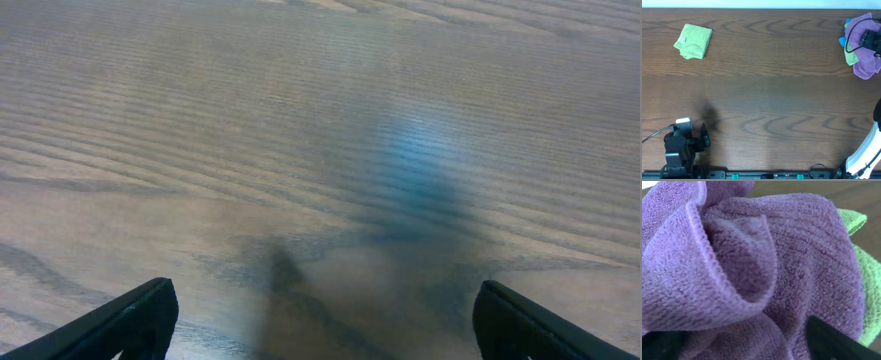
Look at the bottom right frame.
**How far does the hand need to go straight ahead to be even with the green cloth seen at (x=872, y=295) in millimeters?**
27mm

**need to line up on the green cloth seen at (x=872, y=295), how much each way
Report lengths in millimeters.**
right by 95mm, then up by 5mm

